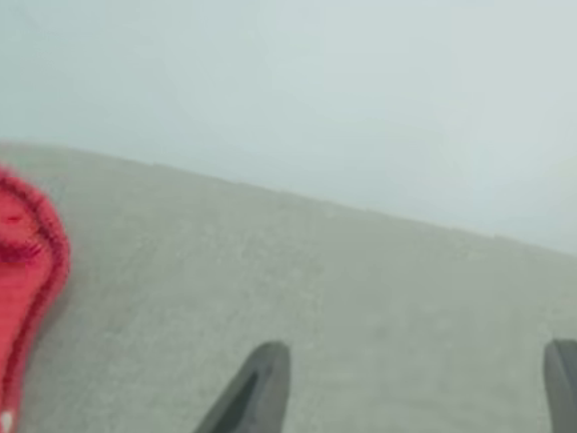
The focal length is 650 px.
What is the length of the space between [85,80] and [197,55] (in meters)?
0.094

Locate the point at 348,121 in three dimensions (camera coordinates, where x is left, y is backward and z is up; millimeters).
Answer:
(-49, -532, 73)

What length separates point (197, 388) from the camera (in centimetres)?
23.5

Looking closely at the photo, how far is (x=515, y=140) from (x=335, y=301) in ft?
0.932

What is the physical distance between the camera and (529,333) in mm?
283

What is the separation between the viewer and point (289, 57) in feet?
1.717

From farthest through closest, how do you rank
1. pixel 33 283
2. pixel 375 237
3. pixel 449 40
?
1. pixel 449 40
2. pixel 375 237
3. pixel 33 283

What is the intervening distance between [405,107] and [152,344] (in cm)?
32.7

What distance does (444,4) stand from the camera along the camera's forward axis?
484 mm

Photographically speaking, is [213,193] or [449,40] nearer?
[213,193]

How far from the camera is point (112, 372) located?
24.1 cm

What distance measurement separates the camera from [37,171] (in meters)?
0.392

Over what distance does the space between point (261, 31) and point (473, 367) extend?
13.46 inches

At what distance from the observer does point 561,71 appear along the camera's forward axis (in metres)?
0.481

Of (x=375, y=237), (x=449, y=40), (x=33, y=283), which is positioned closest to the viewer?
(x=33, y=283)

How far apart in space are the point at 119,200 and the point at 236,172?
208mm

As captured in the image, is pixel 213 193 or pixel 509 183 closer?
pixel 213 193

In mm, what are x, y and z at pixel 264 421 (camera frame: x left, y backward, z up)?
(4, -92, -30)

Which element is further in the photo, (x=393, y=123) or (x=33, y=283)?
(x=393, y=123)

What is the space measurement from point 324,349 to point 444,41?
31.2 cm

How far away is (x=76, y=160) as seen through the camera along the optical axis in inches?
16.61

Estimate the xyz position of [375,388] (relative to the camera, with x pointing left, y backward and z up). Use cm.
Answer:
(-3.3, -24.0, -6.5)

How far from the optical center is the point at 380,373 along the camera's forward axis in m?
0.249
